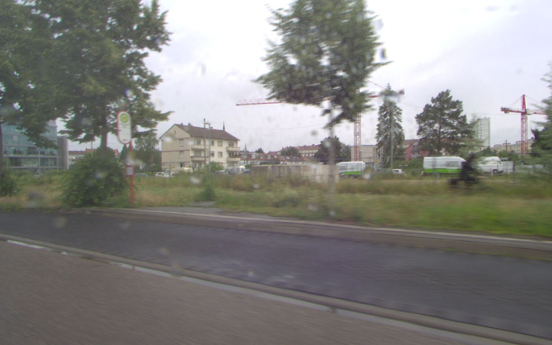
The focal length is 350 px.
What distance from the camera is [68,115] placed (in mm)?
14847

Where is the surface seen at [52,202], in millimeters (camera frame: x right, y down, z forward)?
(-8865, 1148, 14415)

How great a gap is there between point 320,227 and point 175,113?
29.2ft

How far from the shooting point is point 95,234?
346 inches

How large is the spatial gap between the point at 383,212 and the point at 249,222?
356 centimetres

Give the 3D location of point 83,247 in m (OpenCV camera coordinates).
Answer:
(-4.00, 1.50, 7.51)

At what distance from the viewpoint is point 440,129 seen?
236 feet

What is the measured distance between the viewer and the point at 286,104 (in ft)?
32.2

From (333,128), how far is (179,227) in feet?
15.6

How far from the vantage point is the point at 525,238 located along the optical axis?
626 centimetres

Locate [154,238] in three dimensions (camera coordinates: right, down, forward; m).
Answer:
(-2.73, 1.44, 8.02)

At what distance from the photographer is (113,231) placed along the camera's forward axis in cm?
912

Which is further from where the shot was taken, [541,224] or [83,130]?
[83,130]

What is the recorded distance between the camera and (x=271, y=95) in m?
10.0

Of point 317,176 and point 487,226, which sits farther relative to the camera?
point 317,176

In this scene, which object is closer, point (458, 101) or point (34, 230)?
point (34, 230)

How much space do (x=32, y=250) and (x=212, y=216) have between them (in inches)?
165

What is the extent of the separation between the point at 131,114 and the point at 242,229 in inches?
348

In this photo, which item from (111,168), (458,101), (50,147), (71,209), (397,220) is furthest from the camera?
(458,101)

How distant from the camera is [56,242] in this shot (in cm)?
808

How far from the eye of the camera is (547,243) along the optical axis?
569cm

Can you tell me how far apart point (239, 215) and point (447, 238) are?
5977 mm

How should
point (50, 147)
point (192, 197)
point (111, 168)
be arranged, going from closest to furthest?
1. point (111, 168)
2. point (192, 197)
3. point (50, 147)
